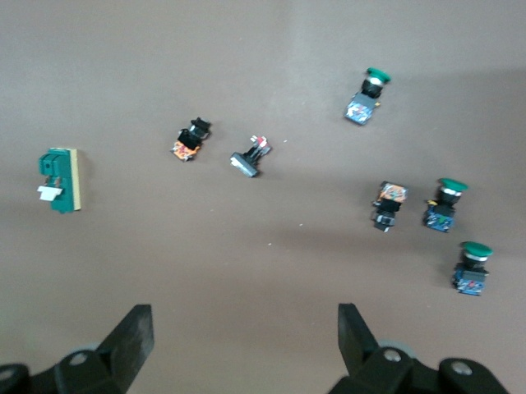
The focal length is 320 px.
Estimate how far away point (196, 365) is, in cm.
66.3
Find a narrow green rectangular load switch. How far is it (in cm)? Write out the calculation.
Location: (59, 167)
Edges: (55, 147), (60, 212)
Span in the image = √((60 - 55)² + (212 - 147)²) = 65 px
True span ≈ 12.5 cm
Distance = focal length × true span / span in the image = 320 × 12.5 / 65 = 61.5 cm
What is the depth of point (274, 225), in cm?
56.7
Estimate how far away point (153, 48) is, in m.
0.544
